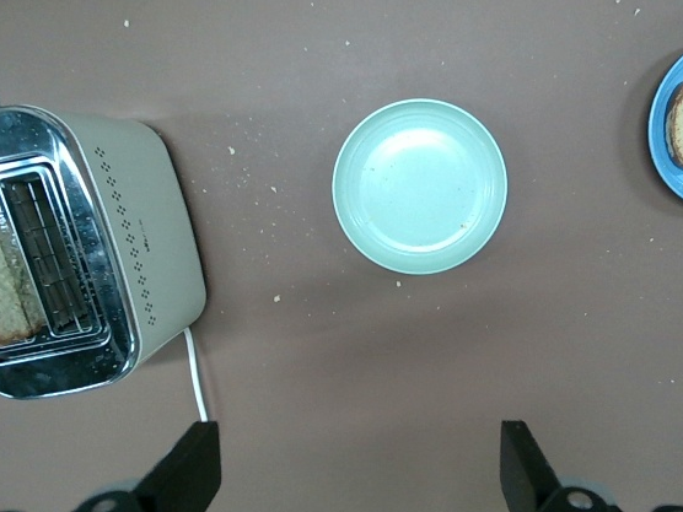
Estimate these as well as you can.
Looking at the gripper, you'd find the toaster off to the left in this shot.
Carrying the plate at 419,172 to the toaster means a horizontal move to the left in the frame.
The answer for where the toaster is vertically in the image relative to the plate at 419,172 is down.
